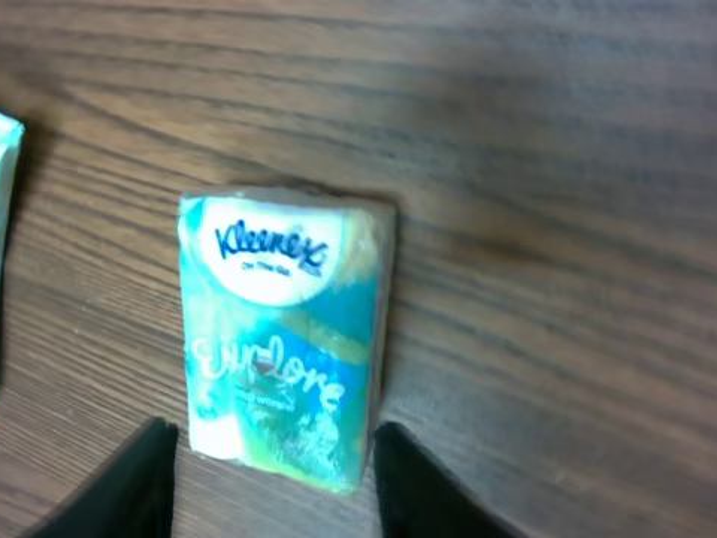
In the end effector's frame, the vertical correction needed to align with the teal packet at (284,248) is 3.0 centimeters up.
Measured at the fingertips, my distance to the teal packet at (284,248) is 4.1 centimeters.
